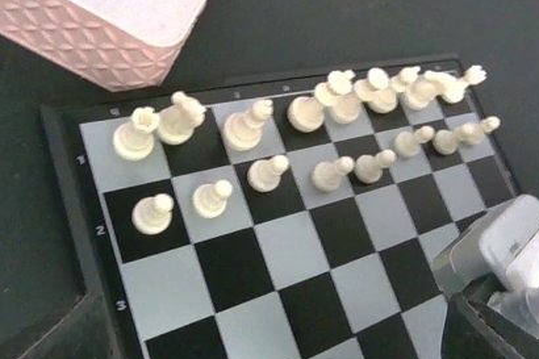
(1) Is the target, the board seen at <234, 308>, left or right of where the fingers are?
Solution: left
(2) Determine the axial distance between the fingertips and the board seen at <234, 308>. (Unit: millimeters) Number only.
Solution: 100
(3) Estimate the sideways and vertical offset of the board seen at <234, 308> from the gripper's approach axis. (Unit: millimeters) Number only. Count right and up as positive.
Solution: -20, -88
